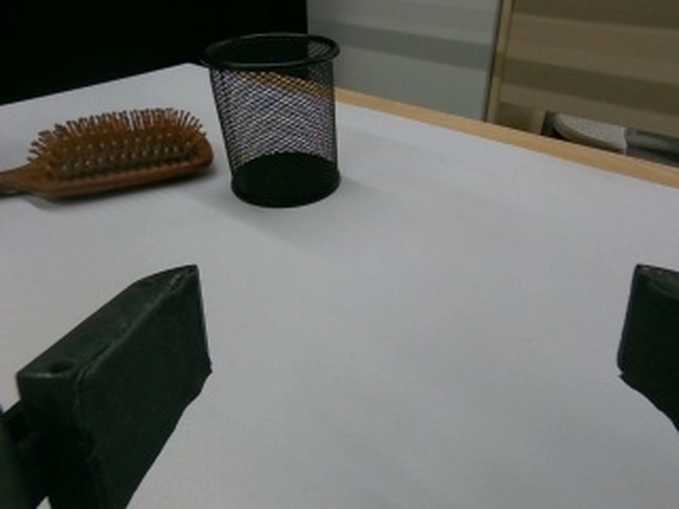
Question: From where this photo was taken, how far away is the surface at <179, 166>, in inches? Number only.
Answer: 14.3

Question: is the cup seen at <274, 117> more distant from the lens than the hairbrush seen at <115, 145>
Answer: no

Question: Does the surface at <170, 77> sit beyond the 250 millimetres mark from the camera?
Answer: yes

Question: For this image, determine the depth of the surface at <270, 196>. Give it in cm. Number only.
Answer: 32.4

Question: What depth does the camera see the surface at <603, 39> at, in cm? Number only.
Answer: 117.5

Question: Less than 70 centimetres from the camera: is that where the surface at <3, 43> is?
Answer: no

